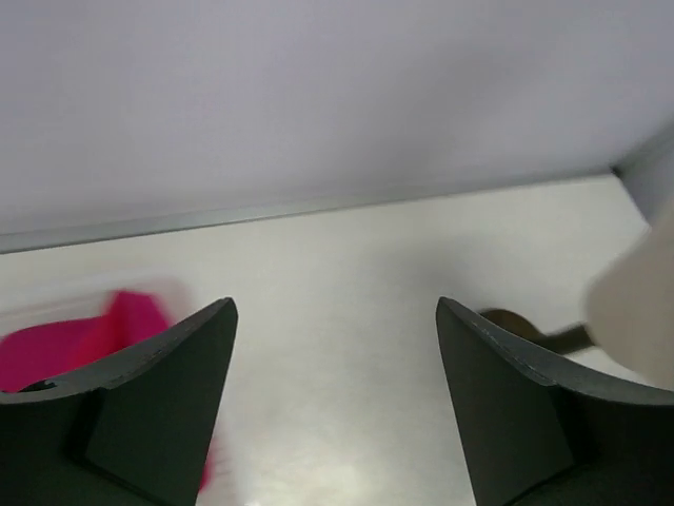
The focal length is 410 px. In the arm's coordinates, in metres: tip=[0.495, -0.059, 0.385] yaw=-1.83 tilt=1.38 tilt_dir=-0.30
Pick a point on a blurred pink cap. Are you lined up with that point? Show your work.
Blurred pink cap: at (63, 342)
Spot straight below the gripper: (268, 422)
Offset right in the picture ≈ -0.206 m
Offset up in the picture ≈ 0.060 m
Picture right, in the arm's axes = (cos(yaw), sin(yaw)) = (cos(-1.83), sin(-1.83)) = (-0.256, -0.967)
Picture up, in the arm's axes = (-sin(yaw), cos(yaw)) = (0.967, -0.256)
Move = offset right × picture right + offset up × picture up = -0.206 × (-0.256, -0.967) + 0.060 × (0.967, -0.256) = (0.111, 0.184) m
Target = tip + move = (0.495, -0.059) + (0.111, 0.184) = (0.606, 0.125) m
Length of the move = √(0.111² + 0.184²) = 0.215 m
Lined up (within 0.02 m)? 0.215 ≥ 0.02, so no
